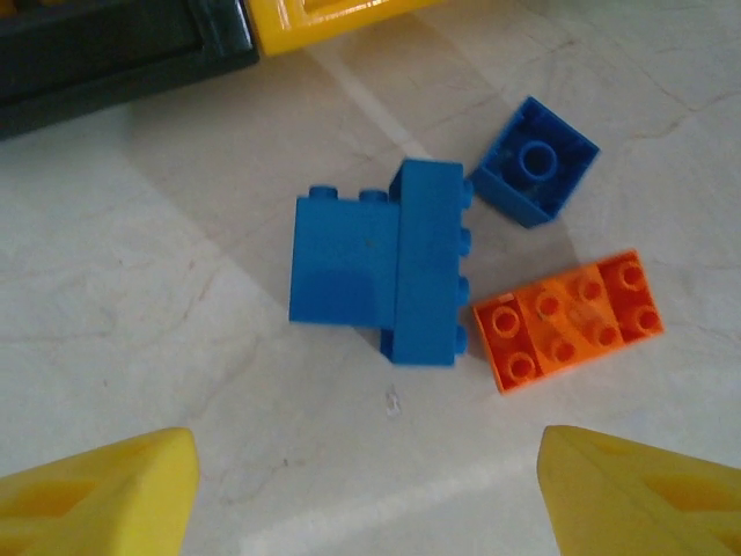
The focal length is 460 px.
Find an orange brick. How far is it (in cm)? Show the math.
Position in the image: (570, 317)
Edge pixels: (551, 276), (582, 362)
Size in pixels = √((582 − 551)² + (362 − 276)²) = 91 px
True size ≈ 3.1 cm
Depth = focal length × true size ÷ size in pixels = 460 × 3.1 ÷ 91 = 15.7 cm
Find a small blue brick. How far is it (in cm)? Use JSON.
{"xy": [535, 160], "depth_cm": 16.1}
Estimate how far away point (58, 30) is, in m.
0.123
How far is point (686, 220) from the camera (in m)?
0.183
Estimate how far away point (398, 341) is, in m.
0.138
